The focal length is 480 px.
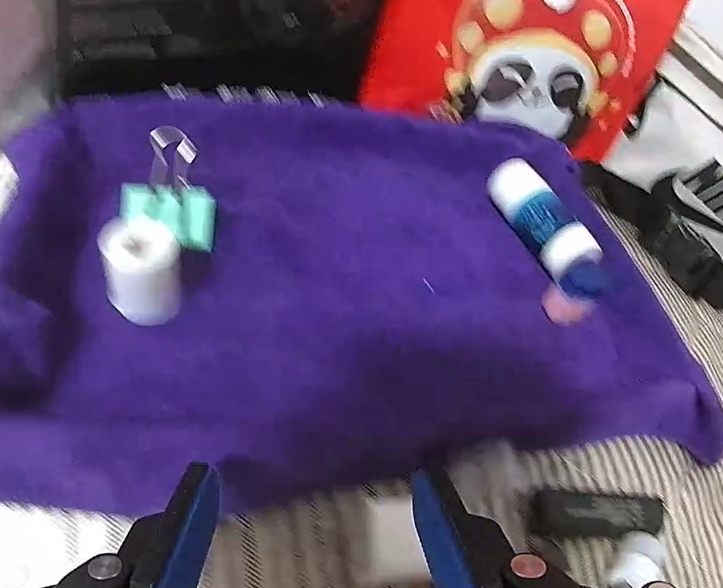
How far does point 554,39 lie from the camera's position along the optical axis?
11.30 inches

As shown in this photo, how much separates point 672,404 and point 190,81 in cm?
34.1

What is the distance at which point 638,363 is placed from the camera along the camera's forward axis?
23.8 cm

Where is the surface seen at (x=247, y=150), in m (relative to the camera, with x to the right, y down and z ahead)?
(-0.065, -0.086, 0.267)

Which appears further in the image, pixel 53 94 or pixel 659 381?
pixel 53 94

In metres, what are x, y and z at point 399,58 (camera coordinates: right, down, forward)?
(0.028, -0.157, 0.290)

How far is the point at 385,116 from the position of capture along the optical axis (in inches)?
11.30

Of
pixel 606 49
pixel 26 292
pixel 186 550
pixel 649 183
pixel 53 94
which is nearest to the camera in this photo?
pixel 186 550

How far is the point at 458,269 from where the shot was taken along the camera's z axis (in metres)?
0.255

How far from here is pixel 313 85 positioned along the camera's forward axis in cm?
30.6

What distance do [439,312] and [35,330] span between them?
7.00 inches

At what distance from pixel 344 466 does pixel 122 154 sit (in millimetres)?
207

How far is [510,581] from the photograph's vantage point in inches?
2.70

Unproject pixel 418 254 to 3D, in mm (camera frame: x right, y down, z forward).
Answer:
(31, -21, 254)

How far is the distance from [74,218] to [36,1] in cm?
15.6

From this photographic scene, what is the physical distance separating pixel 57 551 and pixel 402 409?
0.467 ft

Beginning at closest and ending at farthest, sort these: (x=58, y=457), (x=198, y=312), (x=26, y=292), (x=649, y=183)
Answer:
(x=58, y=457) → (x=26, y=292) → (x=198, y=312) → (x=649, y=183)

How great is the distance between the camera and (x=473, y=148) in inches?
12.13

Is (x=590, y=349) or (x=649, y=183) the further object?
(x=649, y=183)

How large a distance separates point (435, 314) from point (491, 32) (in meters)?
0.201

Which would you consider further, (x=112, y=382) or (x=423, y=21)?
(x=423, y=21)

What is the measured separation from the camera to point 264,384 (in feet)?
0.587

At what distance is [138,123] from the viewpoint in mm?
238
